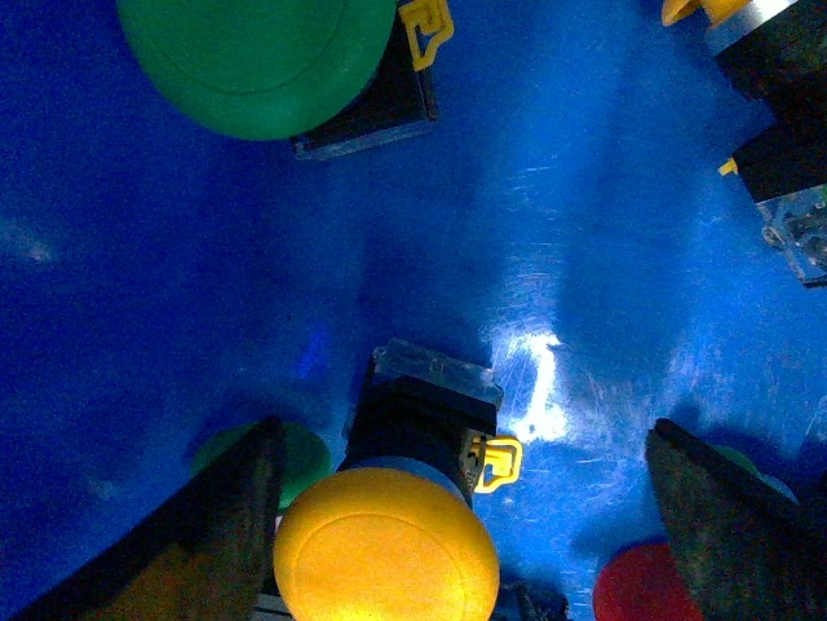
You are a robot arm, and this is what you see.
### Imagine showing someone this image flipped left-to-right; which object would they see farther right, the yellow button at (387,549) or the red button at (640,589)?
the yellow button

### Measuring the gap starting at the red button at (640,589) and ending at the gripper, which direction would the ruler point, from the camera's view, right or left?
left

